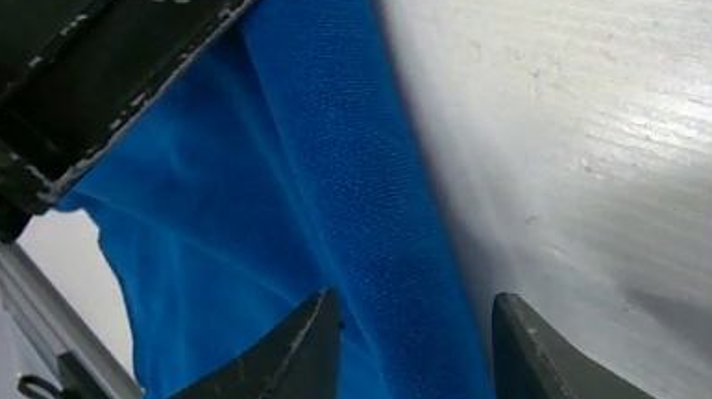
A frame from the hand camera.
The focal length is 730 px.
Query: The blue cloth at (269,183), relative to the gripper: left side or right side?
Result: Left.
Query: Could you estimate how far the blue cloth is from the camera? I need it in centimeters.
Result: 22.5 centimeters.
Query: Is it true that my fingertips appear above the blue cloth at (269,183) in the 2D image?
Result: No.
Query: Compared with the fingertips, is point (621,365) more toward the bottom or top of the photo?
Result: Bottom.
